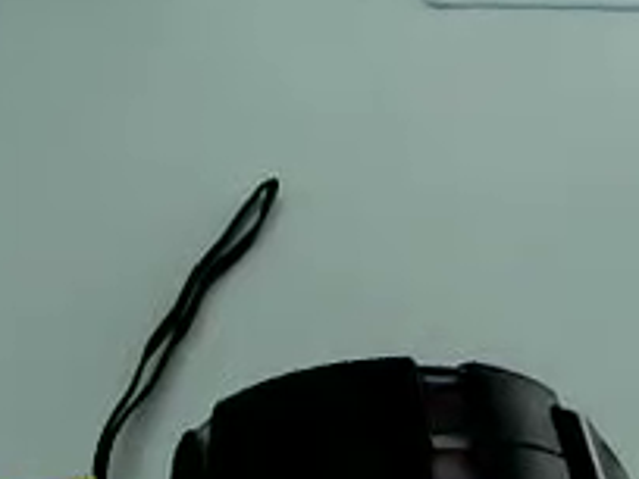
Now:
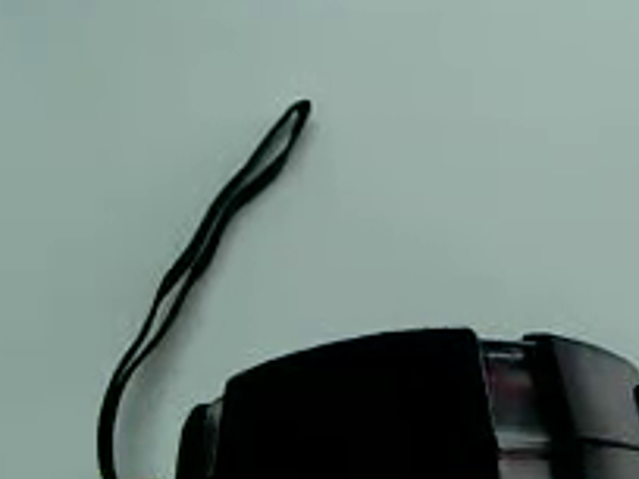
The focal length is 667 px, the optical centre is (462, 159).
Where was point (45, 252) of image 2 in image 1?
[39, 316]
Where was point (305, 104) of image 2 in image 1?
[273, 182]
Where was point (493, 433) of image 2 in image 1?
[429, 437]
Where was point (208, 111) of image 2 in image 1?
[186, 187]
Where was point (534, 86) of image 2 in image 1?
[487, 156]
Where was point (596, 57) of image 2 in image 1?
[546, 127]
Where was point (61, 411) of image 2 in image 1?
[58, 458]
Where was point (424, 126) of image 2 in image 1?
[385, 197]
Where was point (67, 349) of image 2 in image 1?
[62, 403]
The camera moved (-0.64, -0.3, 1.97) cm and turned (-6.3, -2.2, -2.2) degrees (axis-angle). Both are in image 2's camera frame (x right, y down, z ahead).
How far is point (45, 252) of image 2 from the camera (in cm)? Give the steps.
Same point in image 1: (39, 316)
Lens distortion: too large to triangulate
Depth ≈ 18.4 cm
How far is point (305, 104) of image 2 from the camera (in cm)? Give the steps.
Same point in image 1: (273, 182)
Lens distortion: small
Corrected for the turn = (273, 182) rotated by (6.3, 2.2, 2.2) degrees = (301, 102)
Parallax in x = 301 - 305 = -4 px, too small to triangulate
Depth ≈ 23.9 cm
